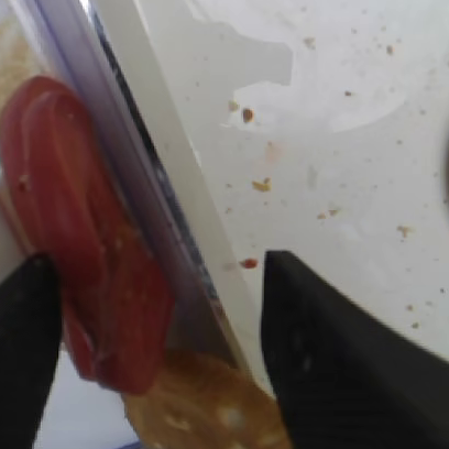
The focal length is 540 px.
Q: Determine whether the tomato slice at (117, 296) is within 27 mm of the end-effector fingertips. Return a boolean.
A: true
